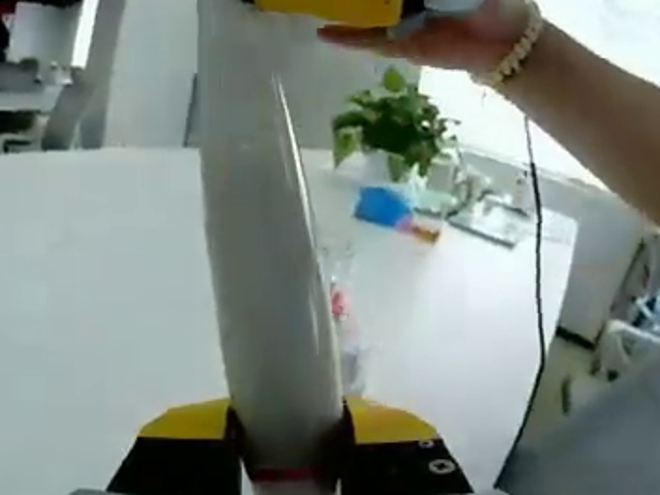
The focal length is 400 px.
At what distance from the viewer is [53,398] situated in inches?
9.44

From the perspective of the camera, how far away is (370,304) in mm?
524

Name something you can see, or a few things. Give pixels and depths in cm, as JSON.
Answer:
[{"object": "white tabletop", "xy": [8, 338], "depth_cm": 27.3}]

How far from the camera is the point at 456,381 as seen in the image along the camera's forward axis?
0.40 meters

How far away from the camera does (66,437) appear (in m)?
0.21

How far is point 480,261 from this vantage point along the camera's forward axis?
79.0 centimetres

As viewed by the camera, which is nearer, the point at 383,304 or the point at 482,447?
the point at 482,447

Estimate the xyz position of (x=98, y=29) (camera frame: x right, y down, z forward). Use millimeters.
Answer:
(-1760, -1677, 2348)

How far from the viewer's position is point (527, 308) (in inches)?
24.16

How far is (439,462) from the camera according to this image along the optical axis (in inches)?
3.04

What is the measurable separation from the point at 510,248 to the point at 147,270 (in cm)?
83.7

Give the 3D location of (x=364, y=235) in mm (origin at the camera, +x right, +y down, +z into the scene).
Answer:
(69, -24, 791)

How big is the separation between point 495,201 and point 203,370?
55.60 inches

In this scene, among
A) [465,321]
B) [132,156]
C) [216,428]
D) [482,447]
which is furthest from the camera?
[132,156]

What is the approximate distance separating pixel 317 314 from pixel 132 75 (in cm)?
301.7

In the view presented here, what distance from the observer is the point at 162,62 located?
2.59 m

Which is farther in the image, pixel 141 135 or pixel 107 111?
pixel 141 135

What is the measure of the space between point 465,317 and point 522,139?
2.02m
